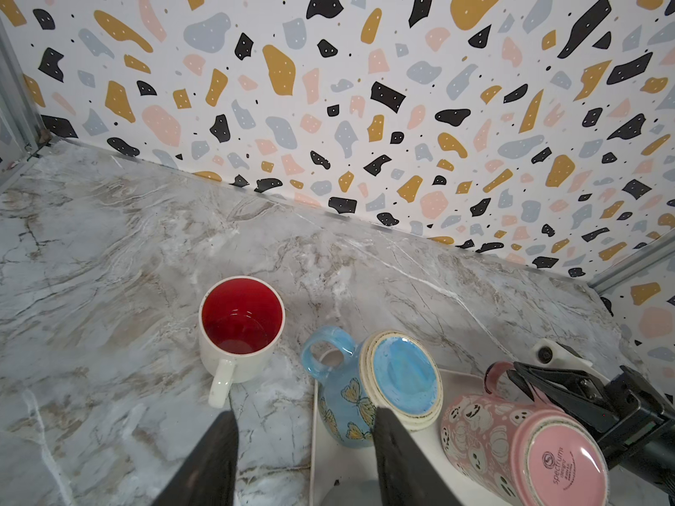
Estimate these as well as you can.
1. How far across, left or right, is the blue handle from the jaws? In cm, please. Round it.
It's 2cm to the right.
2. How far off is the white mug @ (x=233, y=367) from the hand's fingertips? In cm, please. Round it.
Roughly 18cm.
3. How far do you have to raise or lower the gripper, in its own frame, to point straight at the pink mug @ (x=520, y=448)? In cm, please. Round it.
Just 13cm down.
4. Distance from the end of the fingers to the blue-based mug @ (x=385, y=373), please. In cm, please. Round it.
The fingertips are 17cm from the blue-based mug @ (x=385, y=373).
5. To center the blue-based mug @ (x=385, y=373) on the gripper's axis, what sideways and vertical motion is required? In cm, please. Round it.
To center the blue-based mug @ (x=385, y=373) on the tool axis, the gripper moves 7cm to the right and 10cm down.
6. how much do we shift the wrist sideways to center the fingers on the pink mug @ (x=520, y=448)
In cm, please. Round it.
It's 17cm to the right.
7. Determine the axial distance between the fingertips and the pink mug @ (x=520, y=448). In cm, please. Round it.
7cm or so.
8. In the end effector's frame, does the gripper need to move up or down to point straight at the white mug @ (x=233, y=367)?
To aim directly at the white mug @ (x=233, y=367), the end effector must shift, in its own frame, down.
